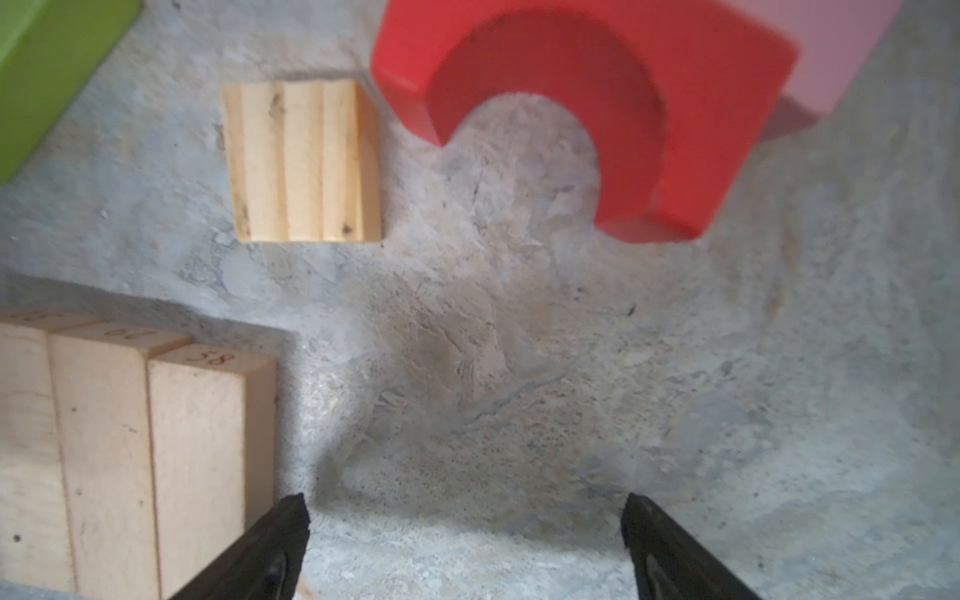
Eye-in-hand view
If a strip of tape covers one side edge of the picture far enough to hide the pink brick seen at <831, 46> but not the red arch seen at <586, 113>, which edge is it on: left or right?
Right.

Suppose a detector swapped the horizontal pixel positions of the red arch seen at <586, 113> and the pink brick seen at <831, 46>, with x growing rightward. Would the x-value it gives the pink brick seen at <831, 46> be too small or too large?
Too small.

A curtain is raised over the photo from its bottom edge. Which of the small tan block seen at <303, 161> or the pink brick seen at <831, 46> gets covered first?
The small tan block.

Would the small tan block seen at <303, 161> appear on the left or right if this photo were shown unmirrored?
Left.

